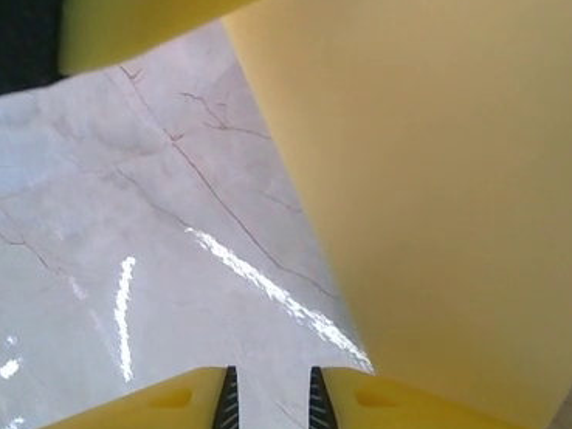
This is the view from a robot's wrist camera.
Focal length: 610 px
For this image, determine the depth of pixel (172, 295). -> 13.1 cm
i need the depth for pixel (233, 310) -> 11.9 cm
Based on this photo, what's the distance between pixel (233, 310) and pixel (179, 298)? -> 1.6 cm
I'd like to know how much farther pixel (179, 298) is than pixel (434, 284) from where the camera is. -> 4.3 cm
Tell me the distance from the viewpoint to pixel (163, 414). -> 7.5 cm
